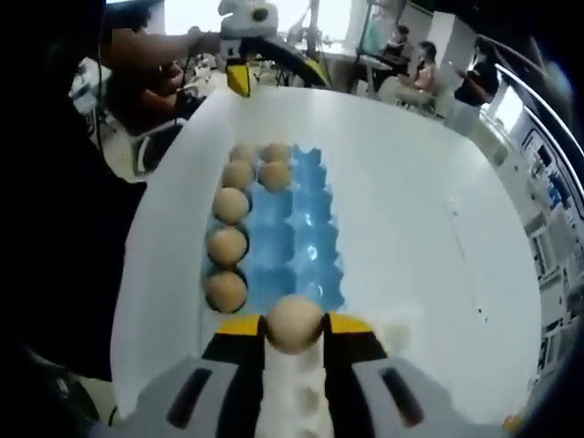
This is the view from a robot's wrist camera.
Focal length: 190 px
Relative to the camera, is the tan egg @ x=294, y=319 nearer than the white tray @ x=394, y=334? Yep
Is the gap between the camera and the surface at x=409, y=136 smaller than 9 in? Nope
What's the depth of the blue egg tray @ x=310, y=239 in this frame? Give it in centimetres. Approximately 20.9 cm
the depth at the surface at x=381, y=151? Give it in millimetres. Approximately 352 mm
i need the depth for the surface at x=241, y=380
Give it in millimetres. Approximately 49 mm
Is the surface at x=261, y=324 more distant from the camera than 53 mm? Yep
